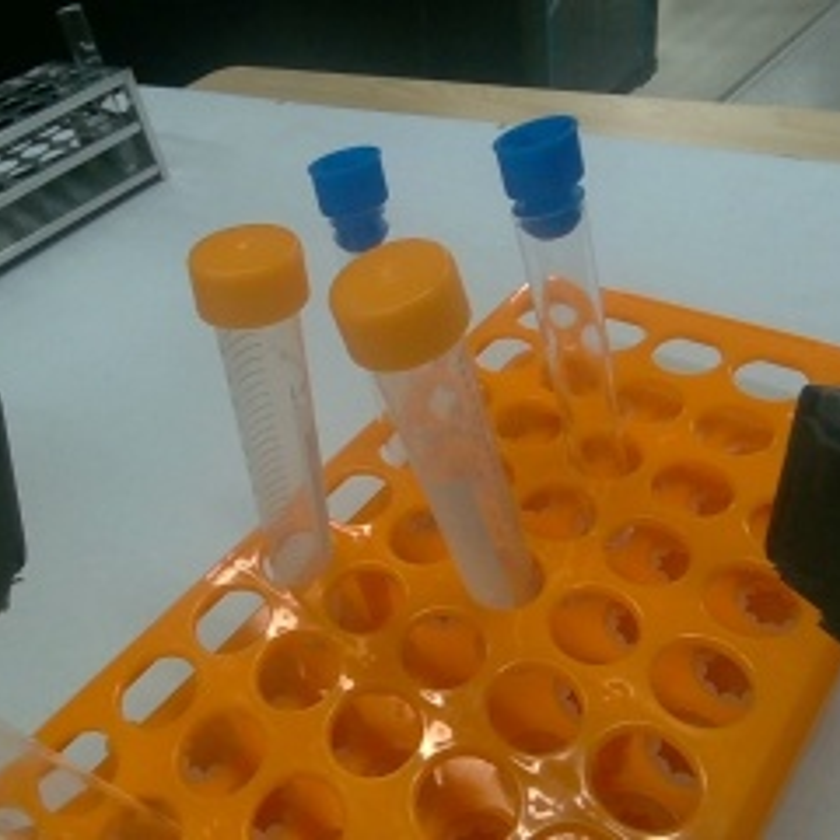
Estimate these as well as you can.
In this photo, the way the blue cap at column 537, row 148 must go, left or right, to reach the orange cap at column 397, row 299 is left.
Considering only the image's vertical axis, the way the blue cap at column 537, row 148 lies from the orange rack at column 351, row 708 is up.
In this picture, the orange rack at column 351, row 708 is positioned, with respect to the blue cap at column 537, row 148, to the left.
